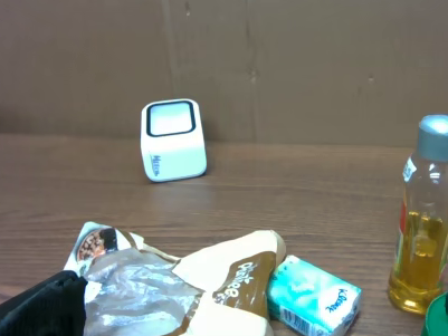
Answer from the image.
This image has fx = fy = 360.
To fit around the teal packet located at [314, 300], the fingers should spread 2.9 in.
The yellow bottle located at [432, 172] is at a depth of 10.3 in.
